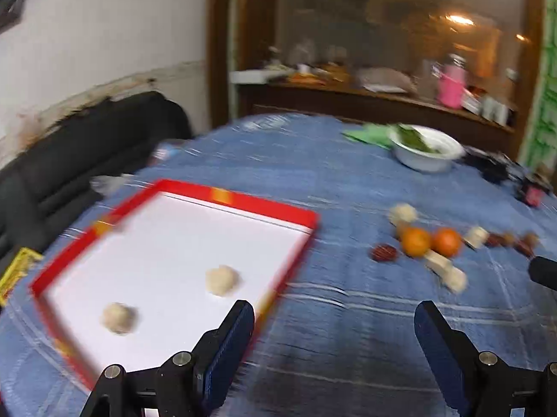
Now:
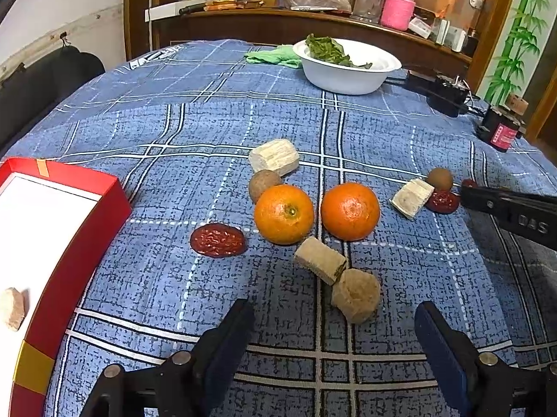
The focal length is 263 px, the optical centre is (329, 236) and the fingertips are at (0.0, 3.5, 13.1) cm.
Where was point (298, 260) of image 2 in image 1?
[427, 262]
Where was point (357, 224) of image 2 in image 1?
[451, 248]
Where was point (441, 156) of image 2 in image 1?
[493, 214]
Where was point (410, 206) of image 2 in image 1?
[476, 241]
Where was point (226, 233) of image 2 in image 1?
[391, 249]
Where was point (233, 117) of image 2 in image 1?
[363, 187]
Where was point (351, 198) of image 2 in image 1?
[448, 235]
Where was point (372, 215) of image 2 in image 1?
[457, 245]
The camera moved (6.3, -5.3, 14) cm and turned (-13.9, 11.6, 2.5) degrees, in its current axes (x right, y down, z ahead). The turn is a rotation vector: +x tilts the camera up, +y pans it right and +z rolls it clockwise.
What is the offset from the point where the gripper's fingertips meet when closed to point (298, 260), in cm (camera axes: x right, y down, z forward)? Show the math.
Match in image 1: (427, 262)
Lens distortion: too large to triangulate
Depth by eye ≈ 13.2 cm
Right of the camera = (x - centre x) * depth / focal length = (298 - 329) * 13.2 / 263 = -1.6 cm
Down from the camera = (y - centre y) * depth / focal length = (260 - 236) * 13.2 / 263 = 1.2 cm
From the fingertips = (right, down, depth) - fingertips = (-1.6, 1.2, 13.2) - (0.0, 3.5, 13.1) = (-1.6, -2.3, 0.1) cm
Between the fingers? no
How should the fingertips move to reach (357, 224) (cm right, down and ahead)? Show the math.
Match in image 1: (451, 248)
Lens distortion: small
Without the rotation = (451, 248) rotated by (13.9, -11.6, -2.5) degrees = (392, 181)
Disparity in y = 181 - 224 = -43 px
Pixels from centre = 181 - 236 = -55 px
Depth = (focal length * move down - pixels from centre * move ahead) / disparity = (263 * (-5.3) - (-55) * 14) / (-43) = (-1393.9 - (-770)) / (-43) = -623.9 / (-43) = 14.5 cm
Right of the camera = (x - centre x) * depth / focal length = (357 - 329) * 14.5 / 263 = 1.5 cm
Down from the camera = (y - centre y) * depth / focal length = (224 - 236) * 14.5 / 263 = -0.7 cm
From the fingertips = (right, down, depth) - fingertips = (1.5, -0.7, 14.5) - (0.0, 3.5, 13.1) = (1.5, -4.2, 1.4) cm
Between the fingers? no
